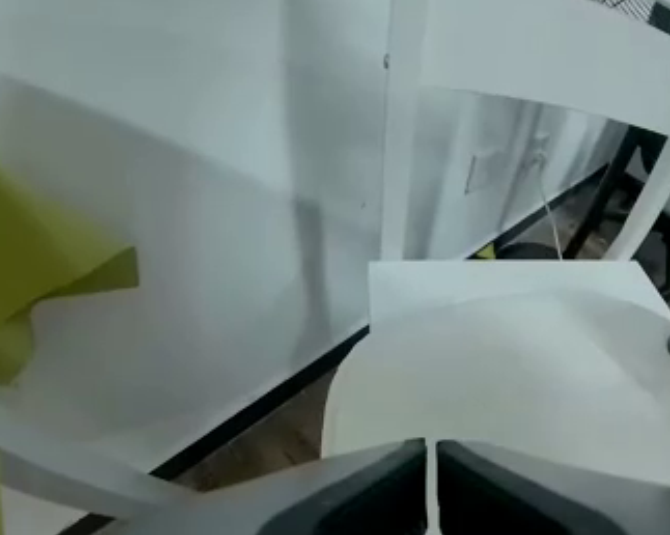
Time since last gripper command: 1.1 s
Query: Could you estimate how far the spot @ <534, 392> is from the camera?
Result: Depth: 8.8 inches.
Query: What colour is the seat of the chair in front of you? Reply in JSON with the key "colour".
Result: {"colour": "white"}
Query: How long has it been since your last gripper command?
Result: It has been 1.1 s since my last gripper command.
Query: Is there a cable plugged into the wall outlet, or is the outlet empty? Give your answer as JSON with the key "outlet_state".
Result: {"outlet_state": "cable plugged in"}
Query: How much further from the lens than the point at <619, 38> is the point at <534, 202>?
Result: Around 31.1 inches, I think.
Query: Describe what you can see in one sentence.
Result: A white chair stands beside a pale wall with a dark skirting board, with a yellow-green object at the left and my dark gripper fingers at the bottom.
